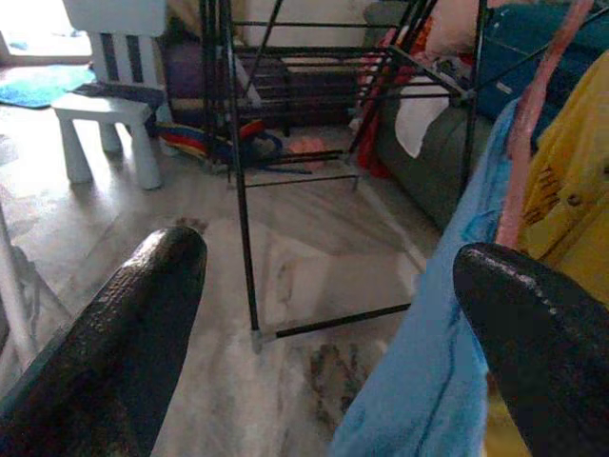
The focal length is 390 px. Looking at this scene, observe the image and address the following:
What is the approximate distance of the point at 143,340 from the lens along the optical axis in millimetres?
65

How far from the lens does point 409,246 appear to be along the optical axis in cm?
121.0

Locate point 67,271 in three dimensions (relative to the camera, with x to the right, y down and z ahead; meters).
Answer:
(-0.642, 0.120, 1.027)

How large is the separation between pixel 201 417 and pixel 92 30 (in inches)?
47.55

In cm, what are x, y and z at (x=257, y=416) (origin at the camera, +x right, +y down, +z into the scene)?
(-10.3, 38.4, 78.2)

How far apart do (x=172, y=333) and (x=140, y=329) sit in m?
0.014

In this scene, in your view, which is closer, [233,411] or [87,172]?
[233,411]

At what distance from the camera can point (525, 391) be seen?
7.3 cm

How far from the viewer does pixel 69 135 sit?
1.238 meters

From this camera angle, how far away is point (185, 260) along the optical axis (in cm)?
8.7

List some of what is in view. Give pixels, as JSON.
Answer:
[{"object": "blue shirt", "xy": [428, 381]}]

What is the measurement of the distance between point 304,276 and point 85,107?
842 mm

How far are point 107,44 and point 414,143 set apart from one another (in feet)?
3.424

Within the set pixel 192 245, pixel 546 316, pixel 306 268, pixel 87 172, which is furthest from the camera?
pixel 87 172

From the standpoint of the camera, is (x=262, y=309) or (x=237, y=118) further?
(x=262, y=309)

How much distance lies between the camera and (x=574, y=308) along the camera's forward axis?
0.066 m

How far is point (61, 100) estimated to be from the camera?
119.5cm

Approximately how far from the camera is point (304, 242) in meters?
1.174
